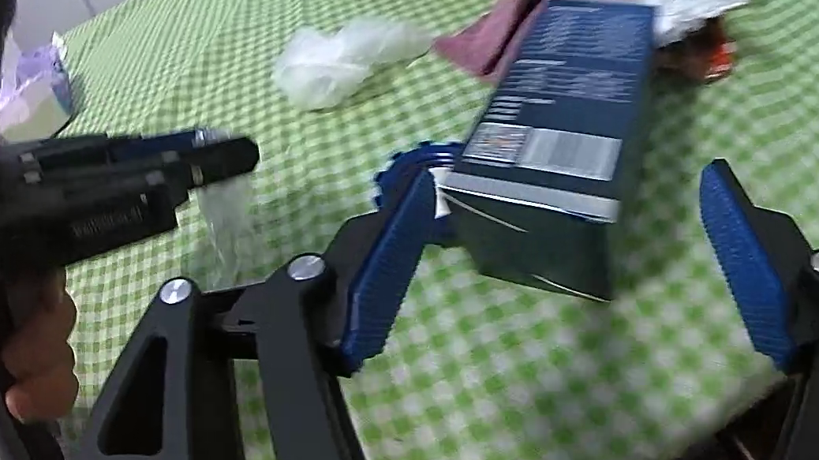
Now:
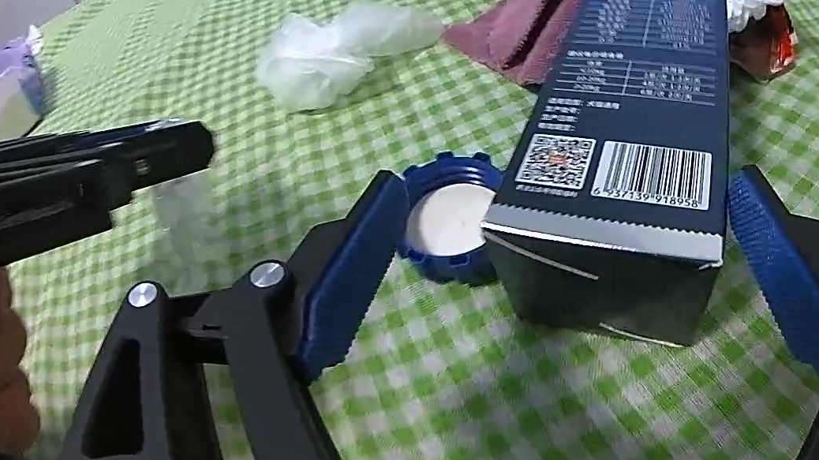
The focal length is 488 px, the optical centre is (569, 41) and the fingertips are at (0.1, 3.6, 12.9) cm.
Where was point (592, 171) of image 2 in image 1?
[524, 150]
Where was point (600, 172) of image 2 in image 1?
[529, 150]
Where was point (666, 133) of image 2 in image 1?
[586, 123]
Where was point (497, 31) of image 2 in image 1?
[478, 42]
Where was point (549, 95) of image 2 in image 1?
[497, 94]
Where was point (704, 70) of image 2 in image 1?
[626, 75]
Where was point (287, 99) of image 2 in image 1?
[299, 100]
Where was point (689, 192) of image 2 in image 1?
[596, 167]
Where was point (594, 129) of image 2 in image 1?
[530, 119]
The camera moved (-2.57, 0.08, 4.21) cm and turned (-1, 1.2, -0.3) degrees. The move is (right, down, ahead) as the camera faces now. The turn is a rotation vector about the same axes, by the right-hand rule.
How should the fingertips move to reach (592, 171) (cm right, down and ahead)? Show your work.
Match in image 1: (524, 150)
Lens distortion: small
Without the rotation = (524, 150) rotated by (1, -1.2, 0.3) degrees = (513, 141)
Shift in x = 513 - 592 = -79 px
Pixels from centre = 513 - 569 = -56 px
Depth = (focal length · move right - pixels from centre · move ahead) / shift = (488 · (-2.57) - (-56) · 4.21) / (-79) = (-1254.16 - (-235.76)) / (-79) = -1018.4 / (-79) = 12.9 cm
Right of the camera = (x - centre x) · depth / focal length = (592 - 569) · 12.9 / 488 = 0.6 cm
Down from the camera = (y - centre y) · depth / focal length = (171 - 41) · 12.9 / 488 = 3.4 cm
Offset = (right, down, depth) - fingertips = (0.6, 3.4, 12.9) - (0.1, 3.6, 12.9) = (0.5, -0.2, 0.0) cm
Between the fingers? yes
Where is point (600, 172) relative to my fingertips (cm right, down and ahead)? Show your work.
Match in image 1: (529, 150)
Lens distortion: small
Without the rotation = (529, 150) rotated by (1, -1.2, 0.3) degrees = (518, 141)
Shift in x = 518 - 600 = -82 px
Pixels from centre = 518 - 569 = -51 px
Depth = (focal length · move right - pixels from centre · move ahead) / shift = (488 · (-2.57) - (-51) · 4.21) / (-82) = (-1254.16 - (-214.71)) / (-82) = -1039.45 / (-82) = 12.7 cm
Right of the camera = (x - centre x) · depth / focal length = (600 - 569) · 12.7 / 488 = 0.8 cm
Down from the camera = (y - centre y) · depth / focal length = (172 - 41) · 12.7 / 488 = 3.4 cm
Offset = (right, down, depth) - fingertips = (0.8, 3.4, 12.7) - (0.1, 3.6, 12.9) = (0.7, -0.2, -0.2) cm
Between the fingers? yes
